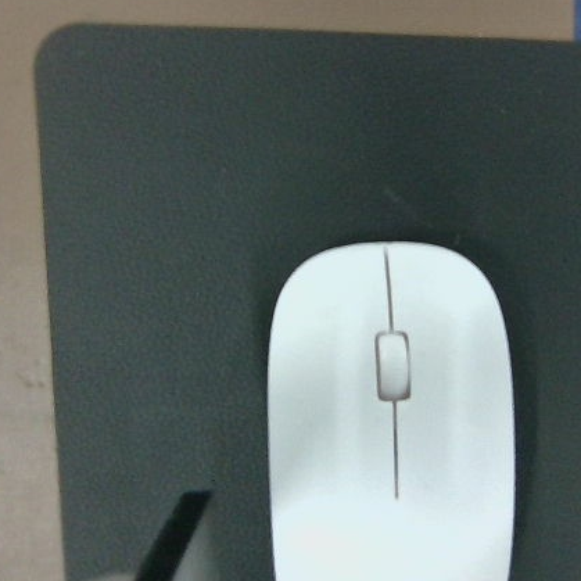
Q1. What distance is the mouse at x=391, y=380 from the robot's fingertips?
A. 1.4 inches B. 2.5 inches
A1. A. 1.4 inches

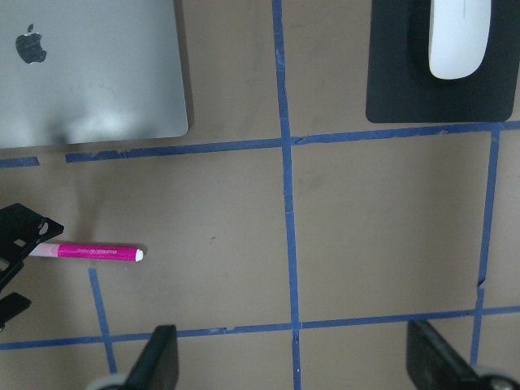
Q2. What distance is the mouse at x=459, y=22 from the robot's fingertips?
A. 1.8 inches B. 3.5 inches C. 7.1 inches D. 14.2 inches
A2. D. 14.2 inches

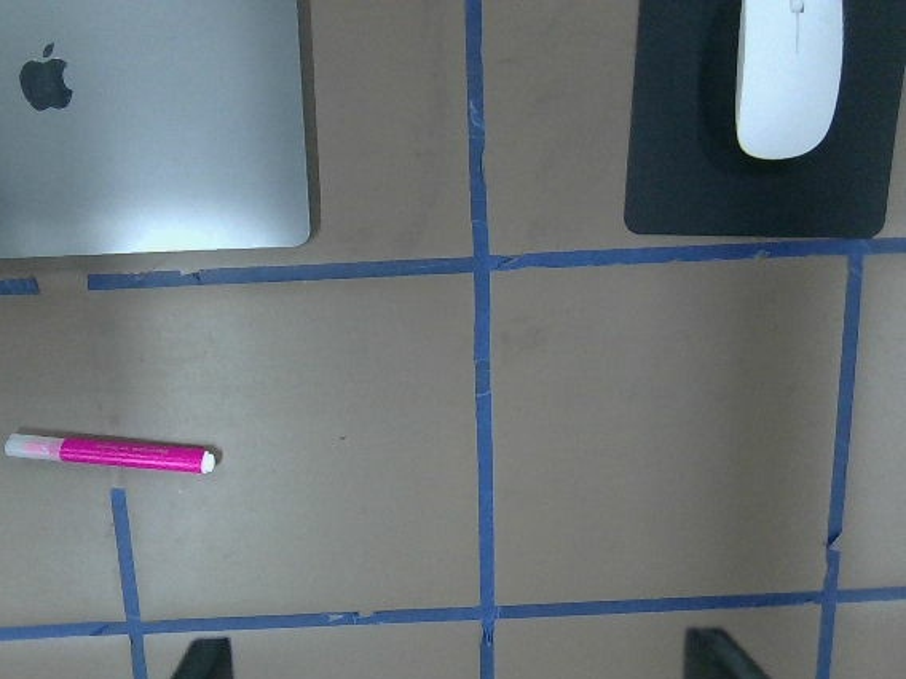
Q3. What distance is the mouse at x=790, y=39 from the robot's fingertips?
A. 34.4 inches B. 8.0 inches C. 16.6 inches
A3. C. 16.6 inches

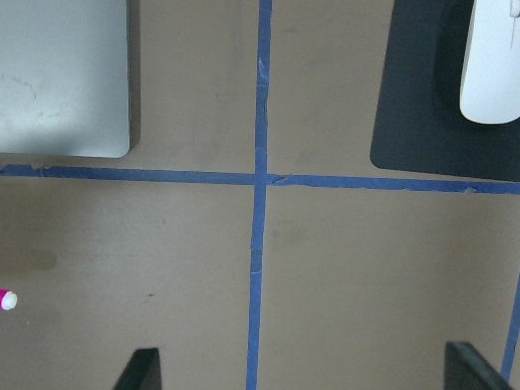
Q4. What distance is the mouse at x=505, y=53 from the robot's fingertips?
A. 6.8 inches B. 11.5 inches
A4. B. 11.5 inches

